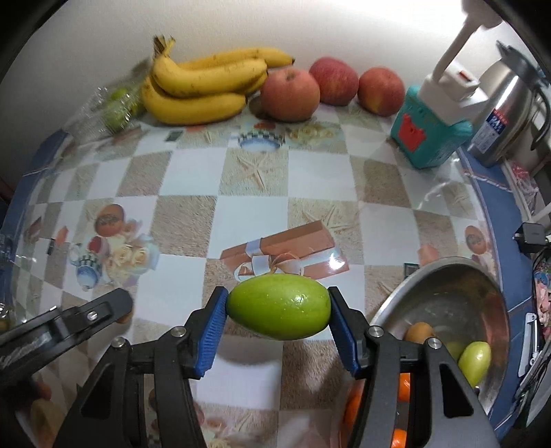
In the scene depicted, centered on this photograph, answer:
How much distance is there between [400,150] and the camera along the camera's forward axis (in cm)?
22.3

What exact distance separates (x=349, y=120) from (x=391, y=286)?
0.216 metres

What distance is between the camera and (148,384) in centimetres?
12.6

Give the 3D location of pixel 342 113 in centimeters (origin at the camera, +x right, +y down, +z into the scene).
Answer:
(9.4, -17.1, 24.7)

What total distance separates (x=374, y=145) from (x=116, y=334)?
1.146 feet

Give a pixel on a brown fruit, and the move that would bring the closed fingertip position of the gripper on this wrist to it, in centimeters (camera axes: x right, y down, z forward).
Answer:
[418, 332], offset (11.4, 4.0, -0.1)

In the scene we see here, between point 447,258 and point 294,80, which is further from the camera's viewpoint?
point 294,80

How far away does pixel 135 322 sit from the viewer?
14.7cm

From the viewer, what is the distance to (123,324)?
14.6 centimetres

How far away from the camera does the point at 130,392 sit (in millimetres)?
44

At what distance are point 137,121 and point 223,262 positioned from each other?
0.288 meters

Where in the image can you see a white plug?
(451, 99)

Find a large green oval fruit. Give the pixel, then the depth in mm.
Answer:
[278,307], 93 mm

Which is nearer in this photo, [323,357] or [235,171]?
[323,357]

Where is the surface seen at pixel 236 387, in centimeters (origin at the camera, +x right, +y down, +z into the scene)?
(-3.0, 11.7, 13.2)

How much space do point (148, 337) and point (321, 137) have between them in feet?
0.891

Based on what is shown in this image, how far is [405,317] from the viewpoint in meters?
0.148

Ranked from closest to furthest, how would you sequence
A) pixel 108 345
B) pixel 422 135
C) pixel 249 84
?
pixel 108 345 → pixel 422 135 → pixel 249 84

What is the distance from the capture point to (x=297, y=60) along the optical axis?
0.238 meters

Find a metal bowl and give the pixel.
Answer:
[482, 275]

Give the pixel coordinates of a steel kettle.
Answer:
(506, 114)

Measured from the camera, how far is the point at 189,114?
0.215m
